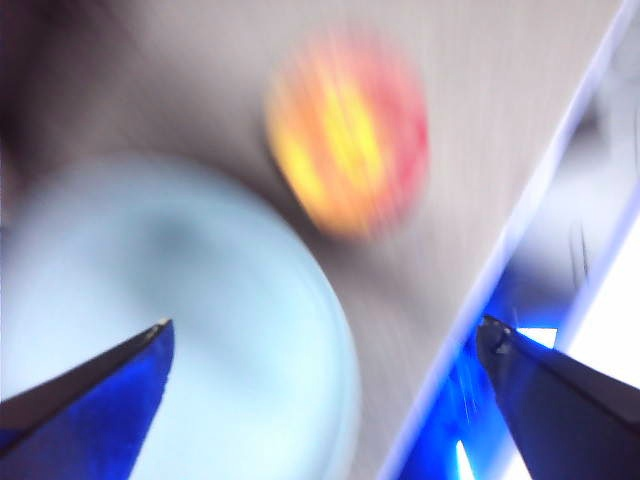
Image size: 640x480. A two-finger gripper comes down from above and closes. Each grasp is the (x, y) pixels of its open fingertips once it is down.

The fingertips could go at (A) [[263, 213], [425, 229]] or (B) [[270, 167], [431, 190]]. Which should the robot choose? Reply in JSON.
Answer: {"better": "B", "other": "slips"}

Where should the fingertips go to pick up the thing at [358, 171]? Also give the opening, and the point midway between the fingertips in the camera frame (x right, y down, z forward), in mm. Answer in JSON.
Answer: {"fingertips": [[277, 168], [439, 144]], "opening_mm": 90, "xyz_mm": [16, -46, 252]}

